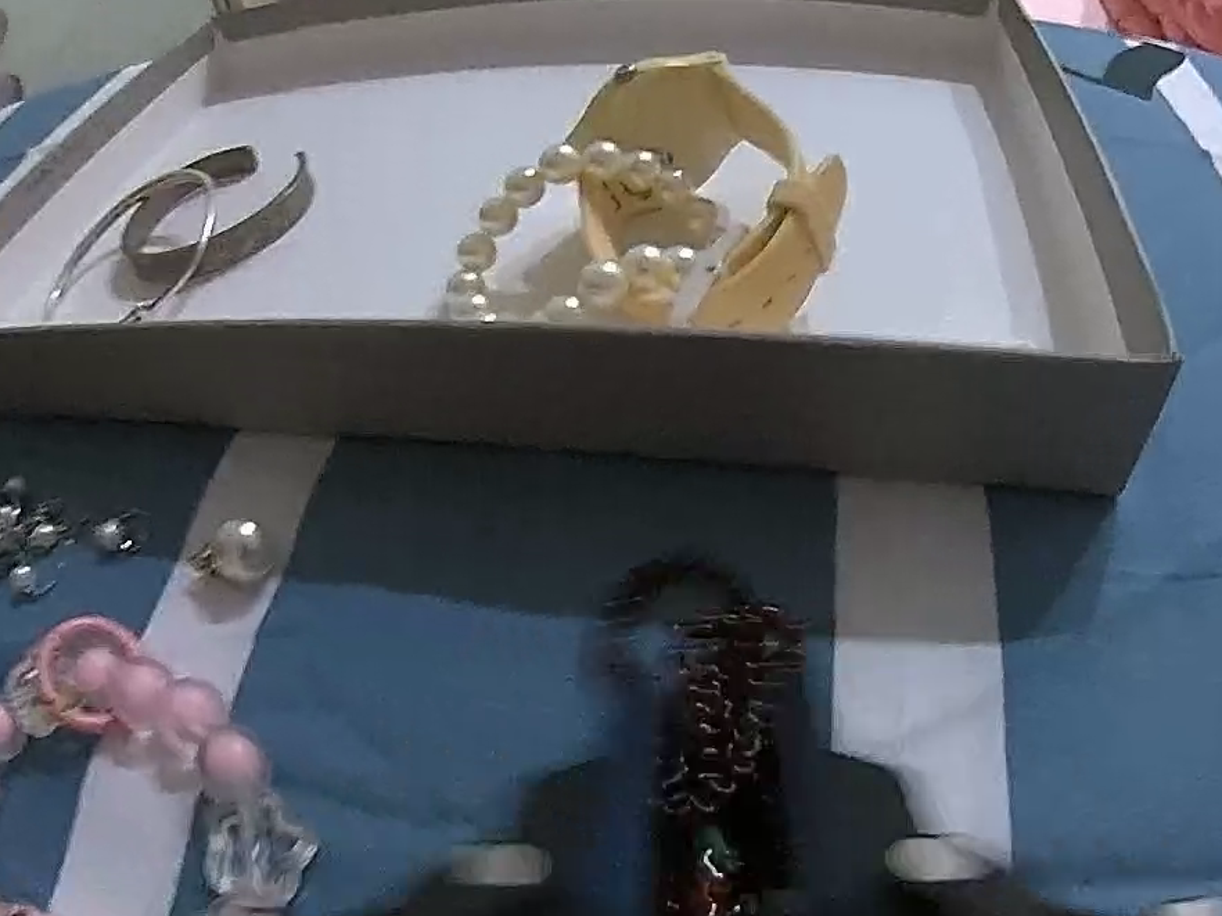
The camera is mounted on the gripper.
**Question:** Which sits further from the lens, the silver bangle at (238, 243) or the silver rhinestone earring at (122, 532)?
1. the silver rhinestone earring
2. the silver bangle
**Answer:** 2. the silver bangle

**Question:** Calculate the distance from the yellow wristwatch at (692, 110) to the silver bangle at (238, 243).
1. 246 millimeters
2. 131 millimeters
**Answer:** 2. 131 millimeters

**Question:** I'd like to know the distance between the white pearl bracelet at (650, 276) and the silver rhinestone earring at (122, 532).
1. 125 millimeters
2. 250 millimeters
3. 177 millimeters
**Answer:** 1. 125 millimeters

